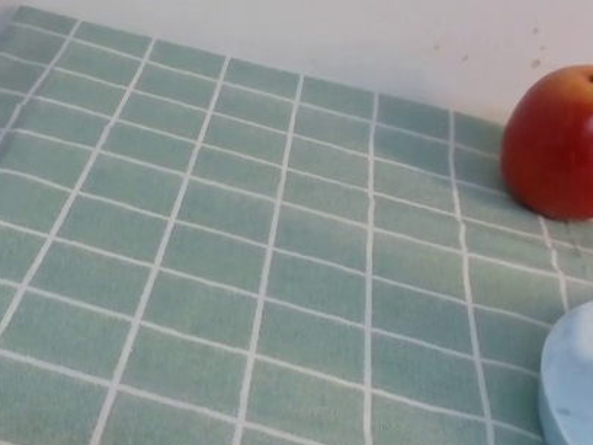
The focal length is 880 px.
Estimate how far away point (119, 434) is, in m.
0.312
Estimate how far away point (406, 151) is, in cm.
53.2
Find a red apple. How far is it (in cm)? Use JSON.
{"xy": [567, 128], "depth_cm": 46.7}
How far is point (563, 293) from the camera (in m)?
0.444
